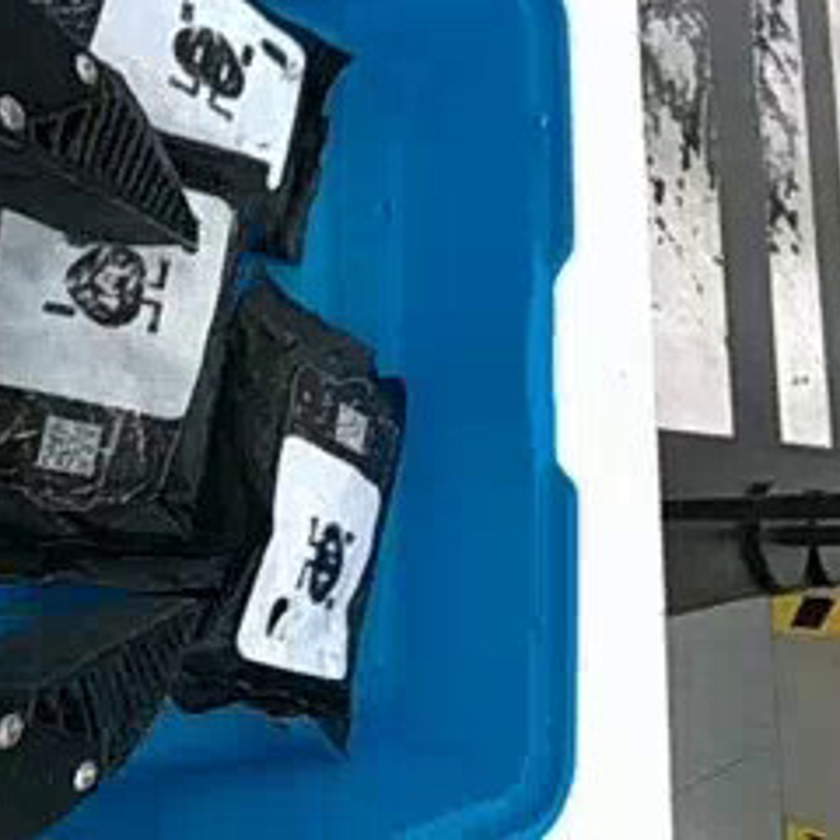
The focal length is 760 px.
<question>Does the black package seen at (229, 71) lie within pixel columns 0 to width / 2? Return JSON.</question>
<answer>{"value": "yes"}</answer>
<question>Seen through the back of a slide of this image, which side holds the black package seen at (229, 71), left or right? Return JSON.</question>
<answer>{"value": "right"}</answer>
